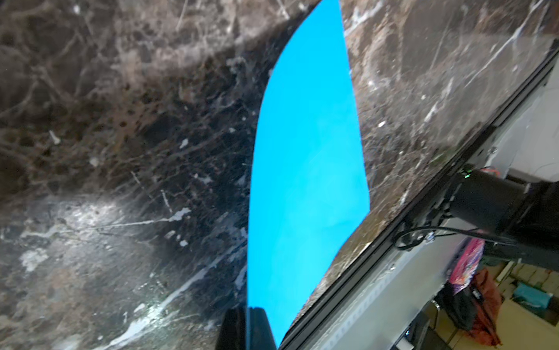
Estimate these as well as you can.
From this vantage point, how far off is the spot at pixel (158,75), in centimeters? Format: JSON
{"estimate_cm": 9}

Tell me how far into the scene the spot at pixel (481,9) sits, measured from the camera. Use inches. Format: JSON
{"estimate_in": 9}

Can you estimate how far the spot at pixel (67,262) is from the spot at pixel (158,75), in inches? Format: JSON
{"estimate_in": 3}

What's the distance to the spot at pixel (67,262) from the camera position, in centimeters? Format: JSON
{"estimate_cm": 9}

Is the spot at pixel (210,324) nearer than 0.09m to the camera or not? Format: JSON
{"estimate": false}

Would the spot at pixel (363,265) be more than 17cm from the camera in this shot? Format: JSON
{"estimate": true}

